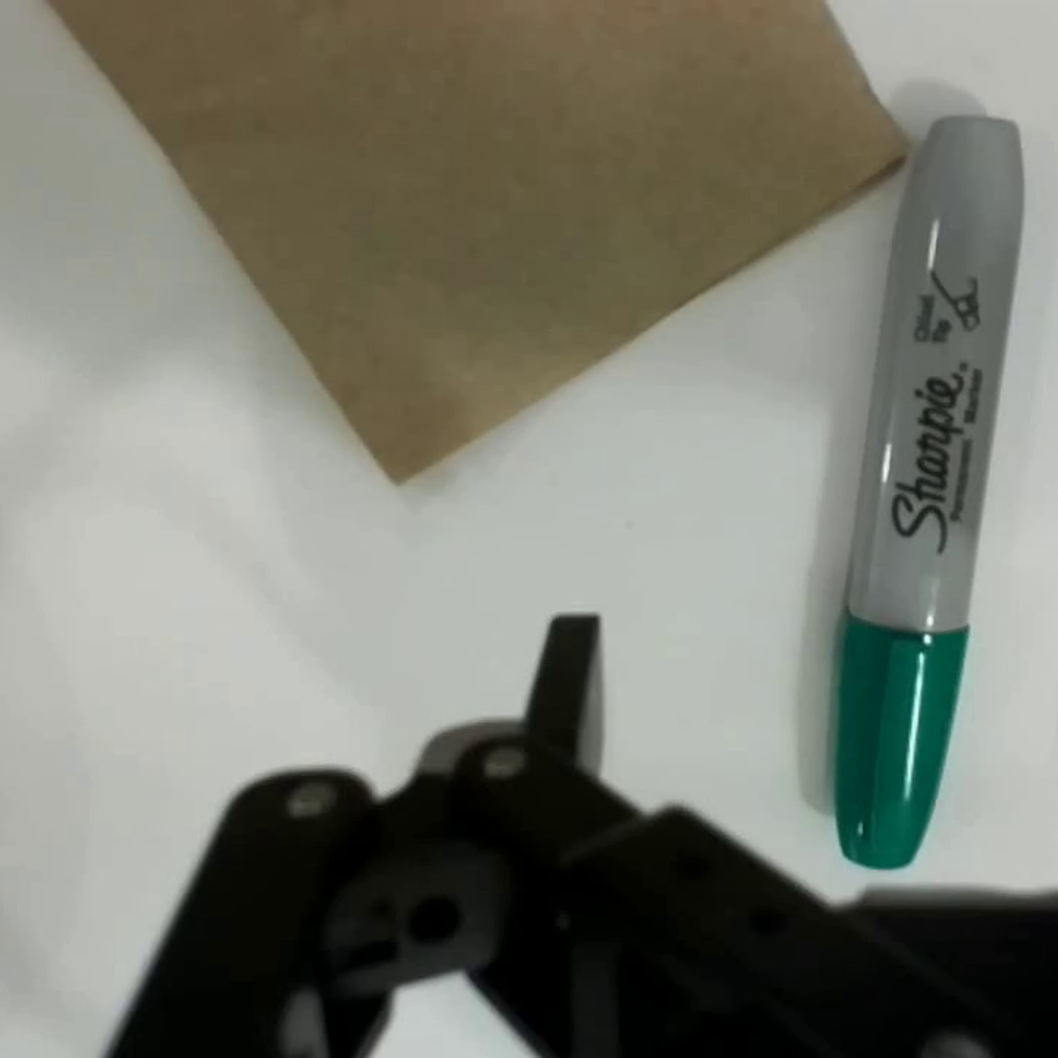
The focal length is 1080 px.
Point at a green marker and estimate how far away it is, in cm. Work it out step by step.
Position in the image: (930, 487)
Opposite edges: (871, 869), (973, 116)
Size in pixels = √((973 − 871)² + (869 − 116)²) = 760 px
True size ≈ 14.1 cm
Depth = focal length × true size / size in pixels = 1080 × 14.1 / 760 = 20.0 cm
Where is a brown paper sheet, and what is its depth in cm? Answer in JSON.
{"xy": [503, 221], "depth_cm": 18.8}
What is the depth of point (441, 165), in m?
0.18
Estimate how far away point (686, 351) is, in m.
0.20
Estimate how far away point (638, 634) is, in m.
0.21
